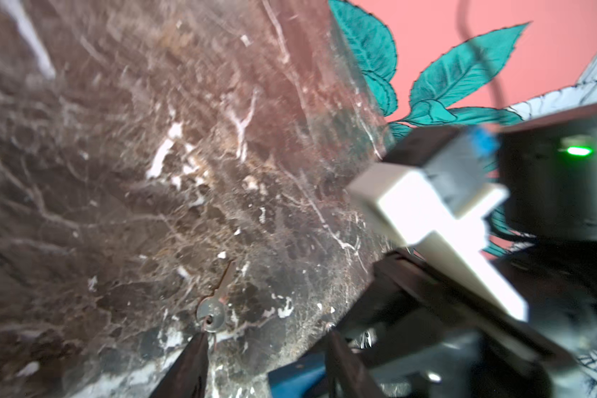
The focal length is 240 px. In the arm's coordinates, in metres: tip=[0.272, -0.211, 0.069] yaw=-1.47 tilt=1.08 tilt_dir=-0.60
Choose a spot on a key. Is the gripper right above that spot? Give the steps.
Key: at (214, 312)
Where the gripper would land: (180, 329)
Offset right in the picture ≈ 0.021 m
Offset up in the picture ≈ 0.006 m
Picture right, in the arm's axes = (cos(yaw), sin(yaw)) = (cos(-1.47), sin(-1.47)) = (0.101, -0.995)
Picture up, in the arm's axes = (-sin(yaw), cos(yaw)) = (0.995, 0.101)
Move = offset right × picture right + offset up × picture up = 0.021 × (0.101, -0.995) + 0.006 × (0.995, 0.101) = (0.008, -0.020) m
New position = tip + move = (0.272, -0.211) + (0.008, -0.020) = (0.280, -0.231) m
Distance to move = √(0.008² + (-0.020)²) = 0.022 m
Lined up (within 0.02 m)? 0.022 ≥ 0.02, so no
